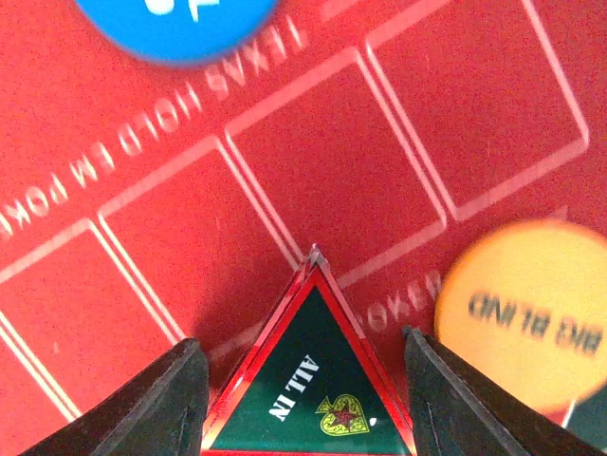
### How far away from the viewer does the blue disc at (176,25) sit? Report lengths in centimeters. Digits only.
7.8

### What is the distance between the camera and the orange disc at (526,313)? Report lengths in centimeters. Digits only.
8.9

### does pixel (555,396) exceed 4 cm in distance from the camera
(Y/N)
Y

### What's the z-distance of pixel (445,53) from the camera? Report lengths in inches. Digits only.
3.2

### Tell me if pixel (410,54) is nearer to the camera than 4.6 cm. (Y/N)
N

